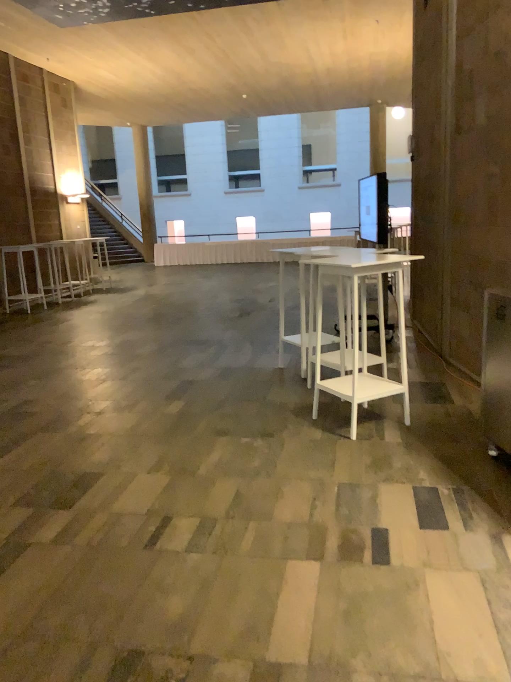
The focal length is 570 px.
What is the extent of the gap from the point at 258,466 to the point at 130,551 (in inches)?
41.3

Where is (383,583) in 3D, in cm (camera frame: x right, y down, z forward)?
(53, 102, 231)

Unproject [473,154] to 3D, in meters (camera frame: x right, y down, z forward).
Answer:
(1.77, -1.44, 4.56)

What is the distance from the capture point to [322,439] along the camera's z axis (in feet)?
12.5

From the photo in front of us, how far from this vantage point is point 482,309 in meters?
4.54

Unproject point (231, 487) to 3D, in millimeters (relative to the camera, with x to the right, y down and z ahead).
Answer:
(-129, 873, 3207)

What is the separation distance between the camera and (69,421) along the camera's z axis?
4359 millimetres

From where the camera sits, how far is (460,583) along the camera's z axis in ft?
7.50

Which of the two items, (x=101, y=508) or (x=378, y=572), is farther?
(x=101, y=508)

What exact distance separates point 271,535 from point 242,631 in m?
0.65

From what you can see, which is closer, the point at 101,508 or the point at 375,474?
the point at 101,508

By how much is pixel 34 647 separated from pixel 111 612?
11.6 inches

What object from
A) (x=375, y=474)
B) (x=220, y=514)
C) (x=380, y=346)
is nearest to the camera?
(x=220, y=514)

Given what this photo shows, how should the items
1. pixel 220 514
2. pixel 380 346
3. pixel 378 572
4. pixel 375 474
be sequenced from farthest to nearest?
pixel 380 346 > pixel 375 474 > pixel 220 514 > pixel 378 572

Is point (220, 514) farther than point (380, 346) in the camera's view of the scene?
No

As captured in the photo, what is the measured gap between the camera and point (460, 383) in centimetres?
482

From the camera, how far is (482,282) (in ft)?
15.0

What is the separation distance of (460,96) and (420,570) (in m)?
3.90

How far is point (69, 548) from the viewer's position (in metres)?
2.67

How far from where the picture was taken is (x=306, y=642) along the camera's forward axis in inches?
79.4

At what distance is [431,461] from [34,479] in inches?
94.3

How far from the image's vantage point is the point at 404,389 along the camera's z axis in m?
3.96

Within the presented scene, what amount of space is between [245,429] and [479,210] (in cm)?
256
